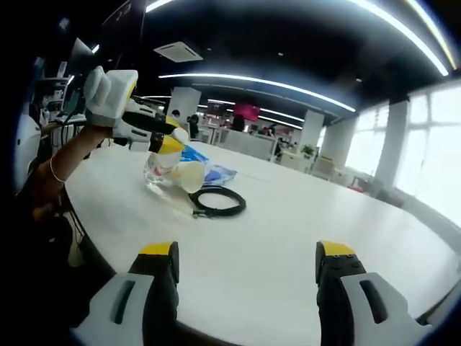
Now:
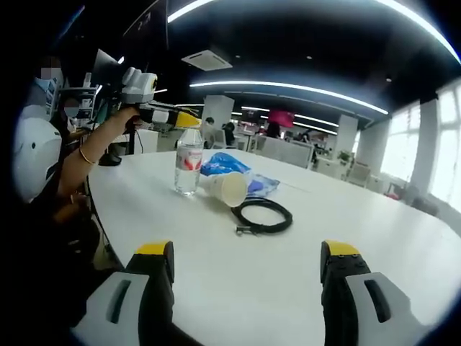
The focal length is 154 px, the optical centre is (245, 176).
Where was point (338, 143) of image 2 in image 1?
[302, 138]
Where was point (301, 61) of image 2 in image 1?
[273, 58]
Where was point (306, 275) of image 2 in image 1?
[257, 254]
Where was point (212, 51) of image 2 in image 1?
[185, 43]
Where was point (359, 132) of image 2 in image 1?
[324, 128]
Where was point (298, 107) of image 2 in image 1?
[264, 101]
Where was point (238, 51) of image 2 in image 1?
[211, 44]
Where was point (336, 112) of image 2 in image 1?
[303, 108]
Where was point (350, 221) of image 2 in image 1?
[306, 209]
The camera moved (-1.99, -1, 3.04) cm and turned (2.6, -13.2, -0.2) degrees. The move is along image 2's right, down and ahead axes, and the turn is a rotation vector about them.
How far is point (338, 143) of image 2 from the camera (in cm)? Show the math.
In image 1: (302, 138)
Lens distortion: too large to triangulate
Depth by eye ≈ 486.8 cm
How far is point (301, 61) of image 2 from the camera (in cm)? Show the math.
In image 1: (273, 58)
Lens distortion: too large to triangulate
Depth by eye ≈ 247.7 cm
